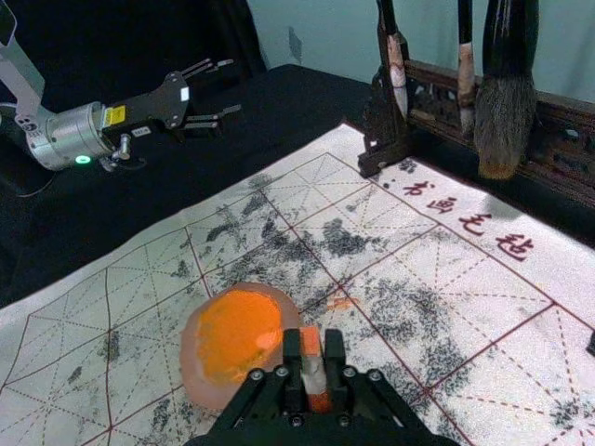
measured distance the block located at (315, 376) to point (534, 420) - 4.9 inches.
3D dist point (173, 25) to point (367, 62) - 21.3 inches.
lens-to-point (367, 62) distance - 22.5 inches.
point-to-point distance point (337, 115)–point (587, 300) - 15.4 inches.
